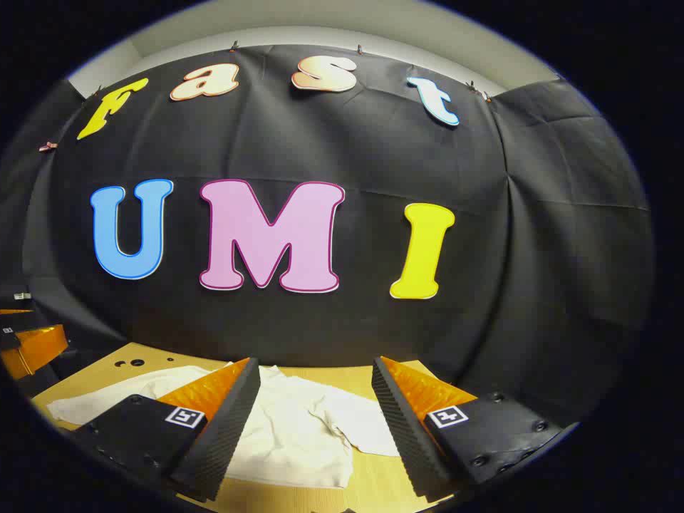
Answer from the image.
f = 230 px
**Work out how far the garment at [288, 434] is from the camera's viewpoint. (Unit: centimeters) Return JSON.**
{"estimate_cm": 31.8}

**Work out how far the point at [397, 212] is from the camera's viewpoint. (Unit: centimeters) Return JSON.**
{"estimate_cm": 60.2}

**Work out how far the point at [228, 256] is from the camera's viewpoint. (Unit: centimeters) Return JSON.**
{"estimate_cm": 49.8}

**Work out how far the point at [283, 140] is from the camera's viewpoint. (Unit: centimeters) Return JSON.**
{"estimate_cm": 50.9}

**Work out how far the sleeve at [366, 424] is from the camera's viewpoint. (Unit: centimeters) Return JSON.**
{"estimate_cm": 38.8}

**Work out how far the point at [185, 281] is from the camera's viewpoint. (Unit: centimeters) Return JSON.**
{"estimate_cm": 49.6}

